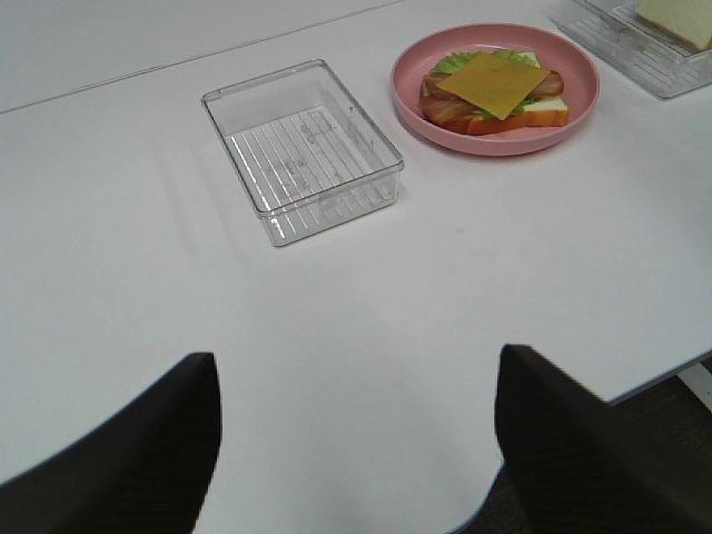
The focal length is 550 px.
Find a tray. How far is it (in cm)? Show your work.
Location: (317, 167)
Opposite edges: (239, 177), (367, 116)
Size in the image = √((367 - 239)² + (177 - 116)²) = 142 px
Real size ≈ 13.7 cm
Depth = focal length × real size / size in the image = 550 × 13.7 / 142 = 53.1 cm
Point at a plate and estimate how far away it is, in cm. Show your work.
Location: (557, 55)
Opposite edges: (392, 89), (597, 89)
Size in the image = 597 - 392 = 205 px
Real size ≈ 20.4 cm
Depth = focal length × real size / size in the image = 550 × 20.4 / 205 = 54.7 cm
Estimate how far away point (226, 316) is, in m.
0.432
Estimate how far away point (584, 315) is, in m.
0.413
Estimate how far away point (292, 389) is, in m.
0.388
